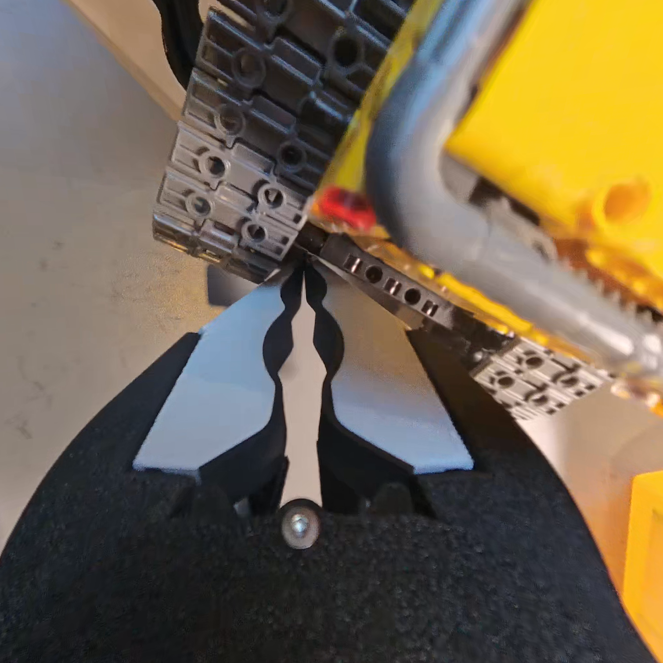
whether the point at column 260, row 419 is farther from the viewer than the point at column 92, row 298
True or false?
False
Need depth of the point at column 181, row 315 from the camera. (in meters) Number only.
0.150
What is the depth value of the point at column 245, row 102? (in meters) Number only.
0.072
